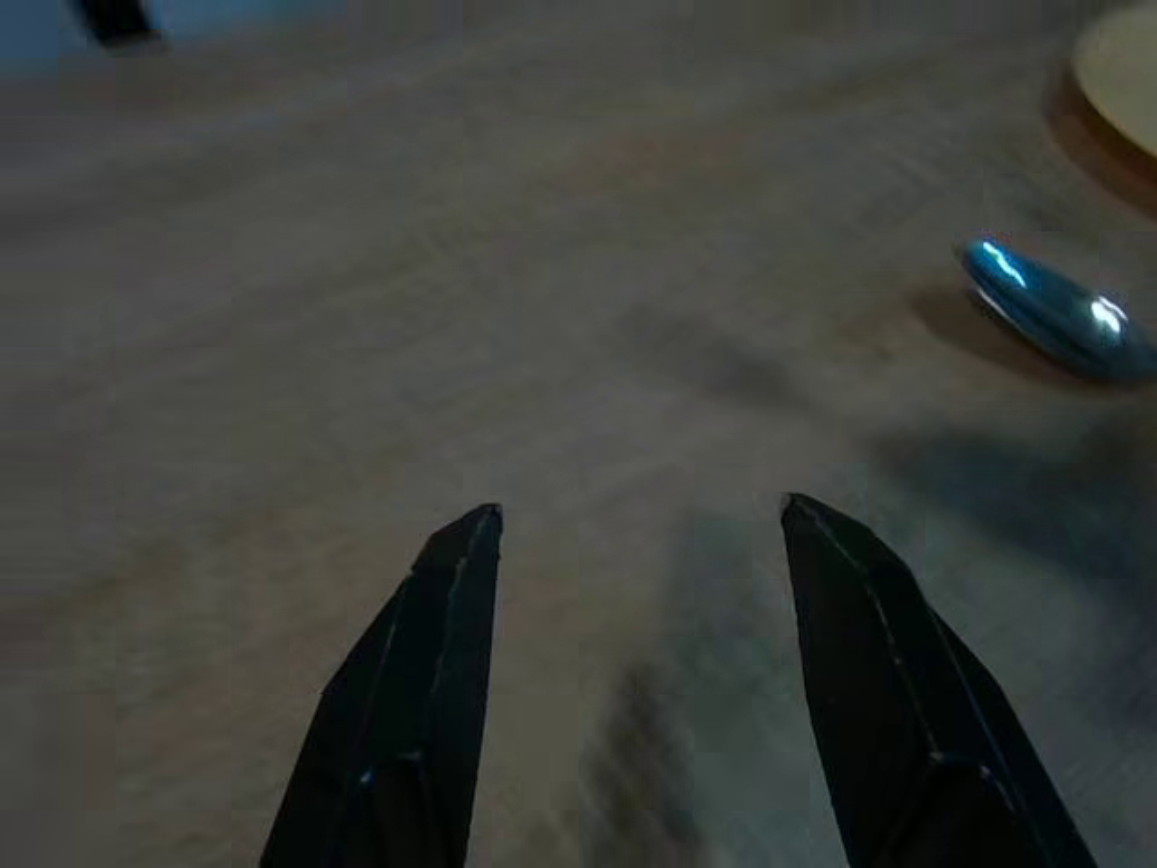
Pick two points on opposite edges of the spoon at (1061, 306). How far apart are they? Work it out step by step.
Real size ~ 2.3 cm
Edge pixels: (1039, 350), (1074, 281)
Size in the image = sqrt((1074 - 1039)**2 + (350 - 281)**2) = 77 px
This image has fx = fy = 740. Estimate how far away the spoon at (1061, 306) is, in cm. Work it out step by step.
Depth = focal length * real size / size in the image = 740 * 2.3 / 77 = 22.1 cm
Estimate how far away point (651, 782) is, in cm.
15.4
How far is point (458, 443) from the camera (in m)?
0.208
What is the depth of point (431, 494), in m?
0.197
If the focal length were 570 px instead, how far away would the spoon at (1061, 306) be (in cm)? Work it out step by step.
Depth = focal length * real size / size in the image = 570 * 2.3 / 77 = 17.0 cm
